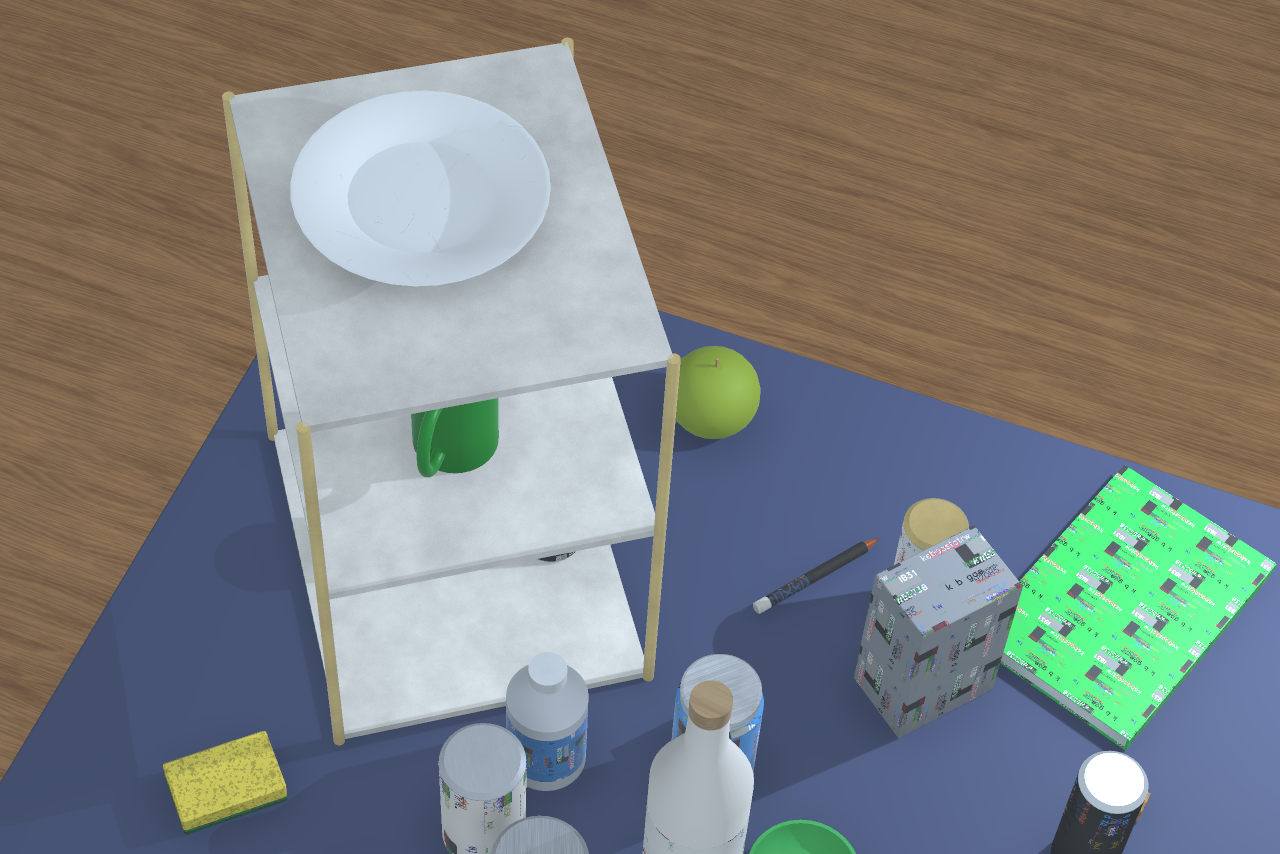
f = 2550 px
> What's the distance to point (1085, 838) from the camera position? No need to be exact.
~1.9 m.
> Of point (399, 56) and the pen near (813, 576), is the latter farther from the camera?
Nope.
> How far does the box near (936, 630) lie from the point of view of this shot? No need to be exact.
~2.0 m.
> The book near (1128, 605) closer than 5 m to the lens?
Yep.
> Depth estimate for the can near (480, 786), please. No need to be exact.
~1.9 m.
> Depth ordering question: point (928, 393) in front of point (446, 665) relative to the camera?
Nope.
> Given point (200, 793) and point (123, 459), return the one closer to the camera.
Point (200, 793).
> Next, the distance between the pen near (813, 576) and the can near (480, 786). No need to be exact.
~0.4 m.
